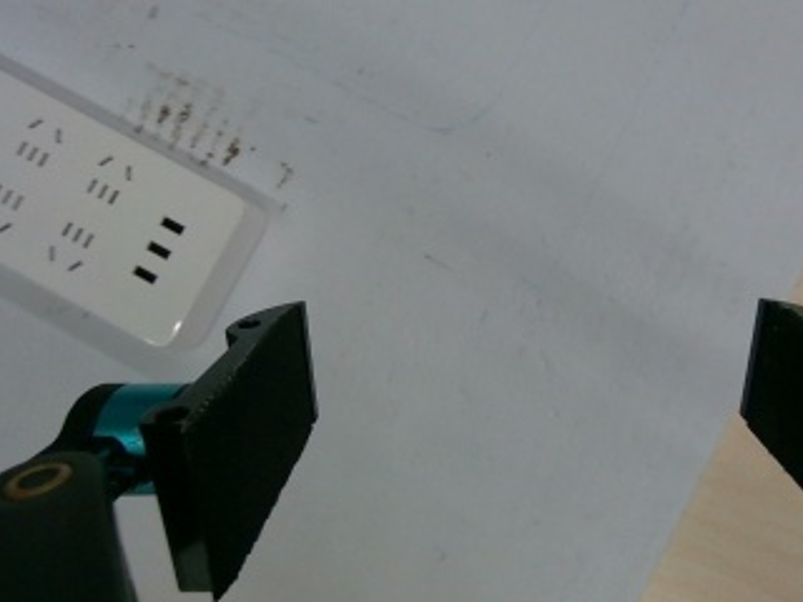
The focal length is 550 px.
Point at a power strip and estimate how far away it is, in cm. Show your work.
Pixel: (71, 204)
Endpoints: (24, 276), (106, 127)
Size in the image = √((106 − 24)² + (276 − 127)²) = 170 px
Physical size ≈ 8.6 cm
Distance from the camera = focal length × physical size / size in the image = 550 × 8.6 / 170 = 27.8 cm
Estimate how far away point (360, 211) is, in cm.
30.1
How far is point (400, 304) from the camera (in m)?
0.297
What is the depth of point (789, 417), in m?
0.091
